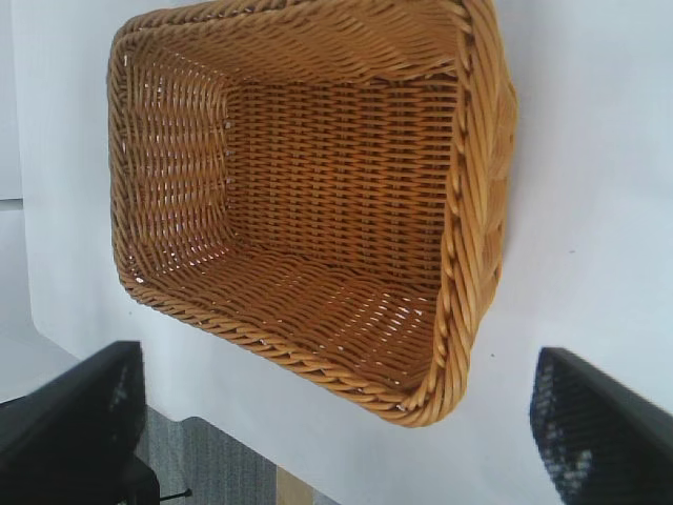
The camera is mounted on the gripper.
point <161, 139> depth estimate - 15.3 inches.
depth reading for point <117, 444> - 4.2 inches.
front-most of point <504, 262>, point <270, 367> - Point <504, 262>.
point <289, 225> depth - 15.0 inches.
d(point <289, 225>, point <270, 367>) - 4.5 inches.
